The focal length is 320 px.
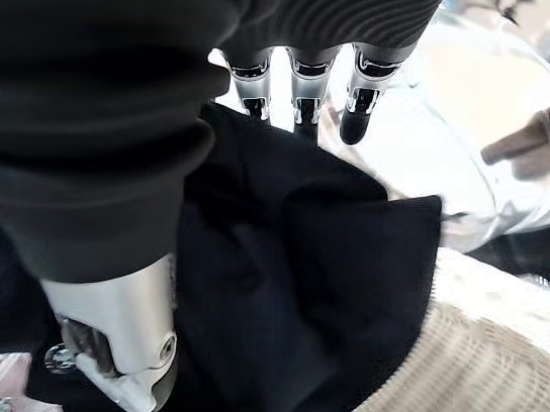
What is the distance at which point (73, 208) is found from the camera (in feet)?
0.19

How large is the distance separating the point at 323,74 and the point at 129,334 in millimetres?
125

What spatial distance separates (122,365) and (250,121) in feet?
0.28

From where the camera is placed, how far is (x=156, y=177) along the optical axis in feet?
0.20

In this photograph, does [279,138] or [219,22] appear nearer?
[219,22]

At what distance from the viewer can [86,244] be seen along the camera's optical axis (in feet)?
0.21

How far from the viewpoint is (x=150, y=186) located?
0.06 m

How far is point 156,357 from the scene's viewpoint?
0.08m

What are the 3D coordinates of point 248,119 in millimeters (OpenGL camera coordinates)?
(-10, 31, -117)

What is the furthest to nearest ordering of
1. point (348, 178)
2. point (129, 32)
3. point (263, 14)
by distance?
1. point (348, 178)
2. point (263, 14)
3. point (129, 32)

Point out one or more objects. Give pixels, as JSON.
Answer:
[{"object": "cloth", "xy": [295, 271]}]

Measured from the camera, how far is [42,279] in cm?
7.1

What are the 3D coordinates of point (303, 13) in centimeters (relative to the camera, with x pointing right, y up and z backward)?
(0.7, 4.6, -8.0)

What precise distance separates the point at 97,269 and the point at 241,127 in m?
0.07

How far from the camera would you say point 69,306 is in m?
0.07

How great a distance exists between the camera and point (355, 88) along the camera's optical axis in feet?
0.47

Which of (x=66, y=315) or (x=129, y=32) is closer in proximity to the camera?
(x=129, y=32)

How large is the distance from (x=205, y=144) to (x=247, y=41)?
0.139 feet
